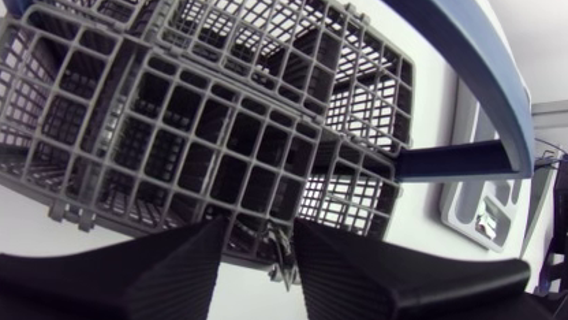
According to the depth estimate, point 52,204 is 9.3 centimeters from the camera.
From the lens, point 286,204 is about 14.8 centimeters away.
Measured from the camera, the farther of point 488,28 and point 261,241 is point 261,241.
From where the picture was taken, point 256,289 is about 26.5 centimeters away.
